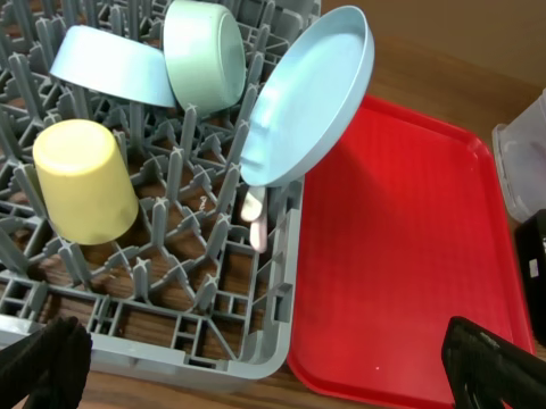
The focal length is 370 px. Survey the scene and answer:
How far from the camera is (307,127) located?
14.37 inches

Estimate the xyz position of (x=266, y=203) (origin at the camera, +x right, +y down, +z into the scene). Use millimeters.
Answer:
(-7, -1, 373)

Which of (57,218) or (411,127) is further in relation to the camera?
(411,127)

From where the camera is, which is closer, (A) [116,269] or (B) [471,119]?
(A) [116,269]

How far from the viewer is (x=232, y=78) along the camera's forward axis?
37.5 centimetres

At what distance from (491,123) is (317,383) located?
21.32 inches

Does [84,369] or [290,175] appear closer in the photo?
[84,369]

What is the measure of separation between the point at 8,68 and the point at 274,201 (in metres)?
0.320

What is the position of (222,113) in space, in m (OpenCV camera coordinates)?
(-0.062, -0.111, 0.448)

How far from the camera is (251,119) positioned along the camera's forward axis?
42.5 centimetres

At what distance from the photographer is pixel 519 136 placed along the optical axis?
0.574m

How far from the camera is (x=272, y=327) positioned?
27.7cm

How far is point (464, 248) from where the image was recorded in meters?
0.481

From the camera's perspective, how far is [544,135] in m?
0.519

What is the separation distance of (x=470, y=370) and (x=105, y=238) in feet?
0.964

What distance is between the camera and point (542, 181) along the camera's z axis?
534 millimetres

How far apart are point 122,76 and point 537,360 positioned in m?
0.332

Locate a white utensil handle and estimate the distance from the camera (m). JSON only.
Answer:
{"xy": [257, 222], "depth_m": 0.355}
